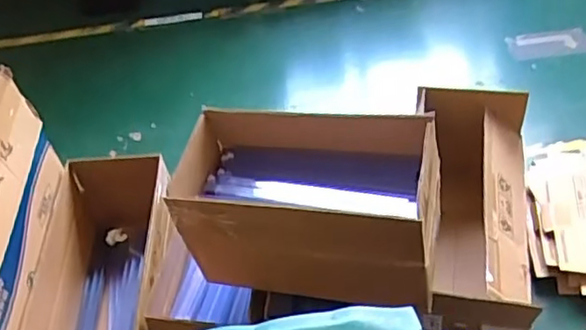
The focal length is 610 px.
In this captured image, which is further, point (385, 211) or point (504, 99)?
point (504, 99)

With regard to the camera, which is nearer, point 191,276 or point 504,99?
point 191,276

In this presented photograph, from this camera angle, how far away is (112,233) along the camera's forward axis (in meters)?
1.707

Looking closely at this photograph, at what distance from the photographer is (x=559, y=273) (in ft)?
5.128

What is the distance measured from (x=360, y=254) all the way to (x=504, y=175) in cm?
62.9

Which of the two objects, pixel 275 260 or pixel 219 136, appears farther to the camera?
pixel 219 136

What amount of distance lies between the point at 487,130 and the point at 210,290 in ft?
2.696

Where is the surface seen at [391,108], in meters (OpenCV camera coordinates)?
(0.418, -0.239, 2.566)

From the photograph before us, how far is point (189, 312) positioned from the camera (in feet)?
4.584

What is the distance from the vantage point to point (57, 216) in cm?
149.2

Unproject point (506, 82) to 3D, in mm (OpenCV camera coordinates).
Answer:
(796, -306, 2260)

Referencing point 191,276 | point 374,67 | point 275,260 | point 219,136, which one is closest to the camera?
point 275,260

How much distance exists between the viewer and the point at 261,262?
1185 millimetres

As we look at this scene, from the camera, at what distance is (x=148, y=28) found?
2506 mm

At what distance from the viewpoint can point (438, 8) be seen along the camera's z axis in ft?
8.695

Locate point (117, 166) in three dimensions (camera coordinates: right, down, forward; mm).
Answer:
(-460, 3, 1593)

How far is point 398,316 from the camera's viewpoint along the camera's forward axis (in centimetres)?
78.2

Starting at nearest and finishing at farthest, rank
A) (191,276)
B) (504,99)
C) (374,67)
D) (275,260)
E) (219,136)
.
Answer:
(275,260) < (219,136) < (191,276) < (504,99) < (374,67)

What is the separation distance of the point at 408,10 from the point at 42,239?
5.989ft

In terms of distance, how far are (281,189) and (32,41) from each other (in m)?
1.685

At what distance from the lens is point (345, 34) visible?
2.368m

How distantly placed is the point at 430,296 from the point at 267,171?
42.0cm

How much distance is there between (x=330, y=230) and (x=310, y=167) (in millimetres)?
260
